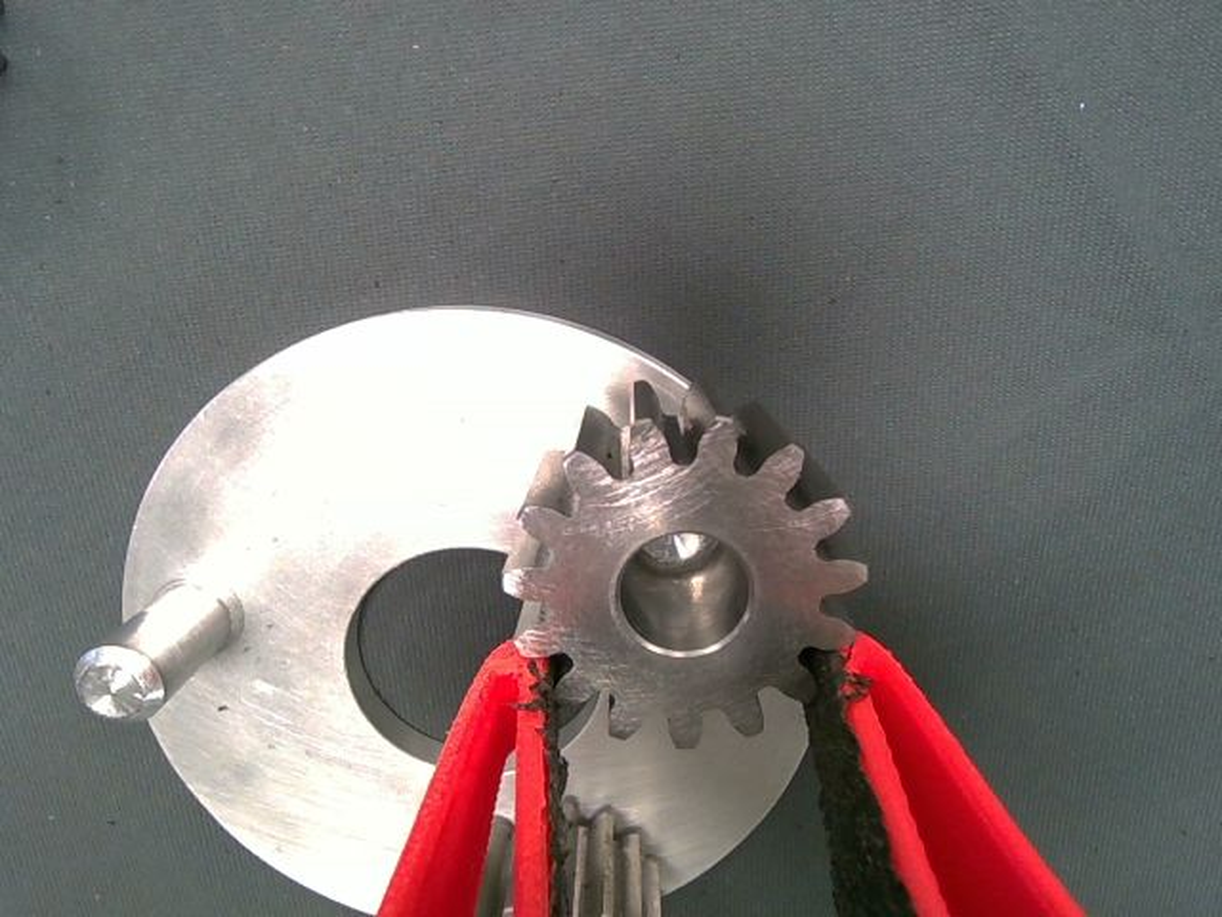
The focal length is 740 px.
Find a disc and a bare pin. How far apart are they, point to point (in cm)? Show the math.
Disc: at (287, 497), depth ~ 13.3 cm
Bare pin: at (153, 648), depth ~ 11.9 cm
Difference in the image plane ~ 2.9 cm
Depth difference = 13.3 - 11.9 = 1.4 cm
Distance = sqrt(difference in the image plane**2 + depth difference**2) = sqrt(2.9**2 + 1.4**2) = 3.2 cm
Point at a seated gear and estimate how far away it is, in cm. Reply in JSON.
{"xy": [602, 874], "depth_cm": 13.8}
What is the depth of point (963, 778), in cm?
6.8
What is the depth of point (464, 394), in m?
0.128
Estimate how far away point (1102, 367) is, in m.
0.134
